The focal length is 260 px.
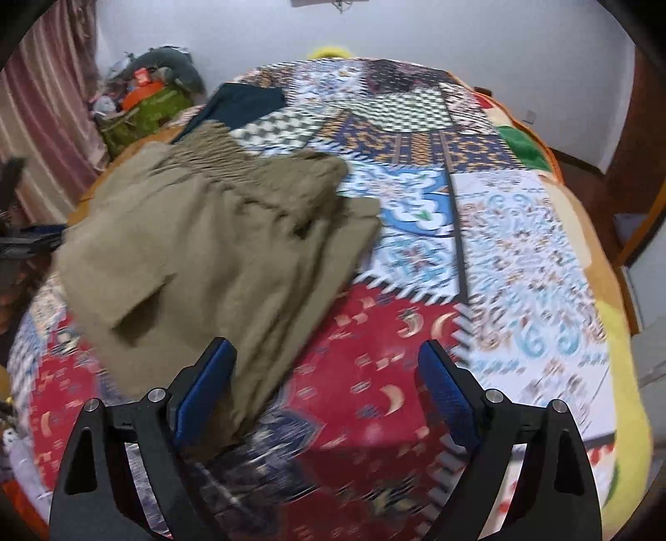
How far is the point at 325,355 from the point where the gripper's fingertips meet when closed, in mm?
7

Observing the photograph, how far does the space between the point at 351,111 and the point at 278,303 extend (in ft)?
1.229

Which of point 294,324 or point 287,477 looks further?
point 294,324

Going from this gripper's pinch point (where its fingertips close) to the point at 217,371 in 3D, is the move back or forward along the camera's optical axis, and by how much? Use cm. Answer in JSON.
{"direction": "back", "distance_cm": 3.7}

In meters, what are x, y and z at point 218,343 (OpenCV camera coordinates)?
(-0.047, 0.029, 0.102)

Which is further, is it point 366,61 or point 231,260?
point 366,61

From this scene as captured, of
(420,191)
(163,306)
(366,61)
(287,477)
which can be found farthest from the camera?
(366,61)

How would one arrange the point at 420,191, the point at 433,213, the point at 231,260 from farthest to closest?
the point at 420,191
the point at 433,213
the point at 231,260

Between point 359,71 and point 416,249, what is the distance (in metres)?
0.621

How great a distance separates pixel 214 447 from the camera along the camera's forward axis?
0.088 m

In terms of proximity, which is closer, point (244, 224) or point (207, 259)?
point (207, 259)

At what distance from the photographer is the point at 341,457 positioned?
9.9 cm

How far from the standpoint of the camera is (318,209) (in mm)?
170

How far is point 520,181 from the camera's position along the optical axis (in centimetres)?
19.0

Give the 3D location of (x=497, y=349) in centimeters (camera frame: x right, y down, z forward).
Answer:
(9.8, 4.2, 11.9)

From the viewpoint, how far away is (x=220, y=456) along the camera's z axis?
0.088 metres

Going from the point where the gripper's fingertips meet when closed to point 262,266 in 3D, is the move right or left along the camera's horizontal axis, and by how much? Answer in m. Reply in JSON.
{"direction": "left", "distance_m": 0.036}

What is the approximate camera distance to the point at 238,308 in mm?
123

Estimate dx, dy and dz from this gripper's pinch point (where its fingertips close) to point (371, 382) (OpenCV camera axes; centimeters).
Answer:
(2.2, 1.9, -0.4)

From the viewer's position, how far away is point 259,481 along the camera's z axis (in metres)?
0.084

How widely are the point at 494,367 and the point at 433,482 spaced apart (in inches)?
2.73

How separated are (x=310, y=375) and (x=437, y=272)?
0.114 metres

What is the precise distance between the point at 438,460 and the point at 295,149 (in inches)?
12.56

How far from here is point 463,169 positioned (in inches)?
9.86

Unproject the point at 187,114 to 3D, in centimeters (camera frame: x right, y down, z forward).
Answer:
(-60.5, -70.3, 84.0)

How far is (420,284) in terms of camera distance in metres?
0.167

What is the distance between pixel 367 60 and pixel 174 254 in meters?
0.780
